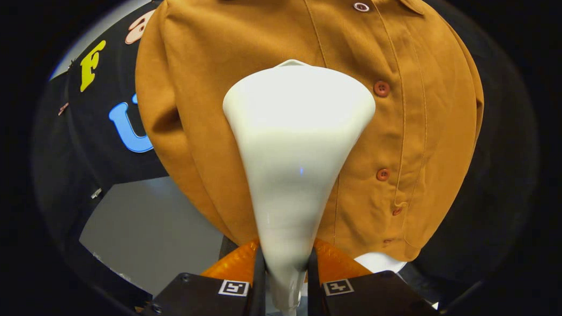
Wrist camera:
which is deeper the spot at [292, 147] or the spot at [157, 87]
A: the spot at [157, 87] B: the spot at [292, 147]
A
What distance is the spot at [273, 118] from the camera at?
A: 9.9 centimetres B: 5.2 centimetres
A
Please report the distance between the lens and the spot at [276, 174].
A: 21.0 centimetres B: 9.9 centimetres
B
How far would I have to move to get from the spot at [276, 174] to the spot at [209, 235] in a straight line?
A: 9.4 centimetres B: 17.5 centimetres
B
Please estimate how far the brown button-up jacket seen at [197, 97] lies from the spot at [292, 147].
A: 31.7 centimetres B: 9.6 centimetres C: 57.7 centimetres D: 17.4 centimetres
B
